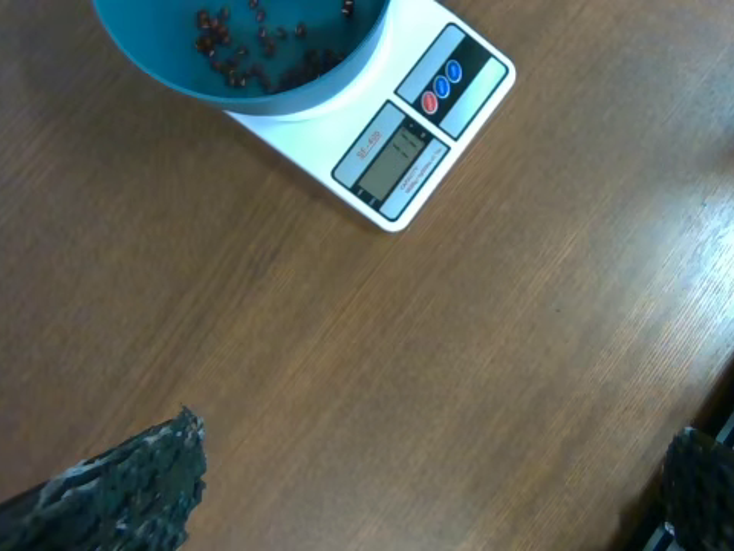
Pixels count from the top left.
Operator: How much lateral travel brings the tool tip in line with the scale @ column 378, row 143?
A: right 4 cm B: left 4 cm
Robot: B
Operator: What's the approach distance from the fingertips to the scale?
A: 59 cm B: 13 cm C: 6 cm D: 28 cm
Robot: D
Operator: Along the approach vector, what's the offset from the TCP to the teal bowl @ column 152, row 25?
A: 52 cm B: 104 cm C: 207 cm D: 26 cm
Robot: D
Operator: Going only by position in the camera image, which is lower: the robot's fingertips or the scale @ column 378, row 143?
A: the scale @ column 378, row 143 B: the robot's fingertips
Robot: B
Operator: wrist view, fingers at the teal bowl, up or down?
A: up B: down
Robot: A
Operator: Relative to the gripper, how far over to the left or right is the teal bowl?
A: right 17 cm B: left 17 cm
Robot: B
